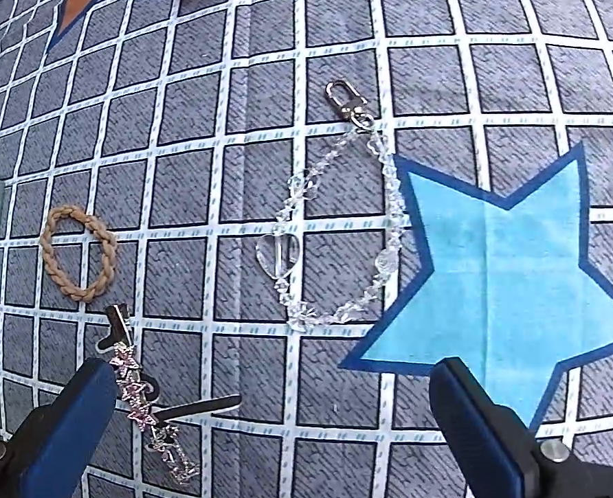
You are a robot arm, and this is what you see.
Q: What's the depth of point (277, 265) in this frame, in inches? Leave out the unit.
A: 6.9
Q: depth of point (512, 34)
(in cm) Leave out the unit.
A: 16.6
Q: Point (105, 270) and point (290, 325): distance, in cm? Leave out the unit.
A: 9.8
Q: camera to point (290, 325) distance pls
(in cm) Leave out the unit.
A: 17.2
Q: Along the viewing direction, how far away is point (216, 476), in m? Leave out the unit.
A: 0.171
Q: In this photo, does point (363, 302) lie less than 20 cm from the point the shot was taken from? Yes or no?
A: Yes
